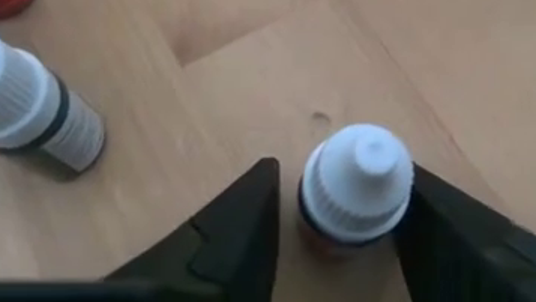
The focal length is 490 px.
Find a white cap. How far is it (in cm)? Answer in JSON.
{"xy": [358, 176], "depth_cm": 7.0}
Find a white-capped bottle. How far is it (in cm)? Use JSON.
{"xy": [11, 107], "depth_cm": 7.9}
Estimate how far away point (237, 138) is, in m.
0.111
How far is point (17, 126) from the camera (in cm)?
8.1
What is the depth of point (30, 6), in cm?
12.4
